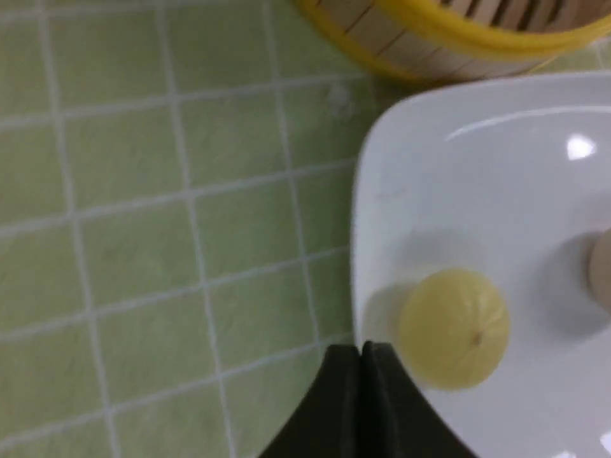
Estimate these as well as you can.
What's the distance from my viewpoint to the spot at pixel column 379, row 25? A rough figure will do. Tell me briefly.
The depth is 23 cm.

How far off is the spot at pixel column 370, row 170 from whoever took this picture? A rough figure will do. Tell me briefly.
Approximately 27 cm.

Length of the straight line joining the spot at pixel column 356, row 413 and the spot at pixel column 379, row 25? A rough figure will do. Tell me briefly.
Looks like 18 cm.

Is it the spot at pixel column 356, row 413 or the spot at pixel column 109, row 413 that's closer to the camera? Tell me briefly.
Pretty sure it's the spot at pixel column 356, row 413.

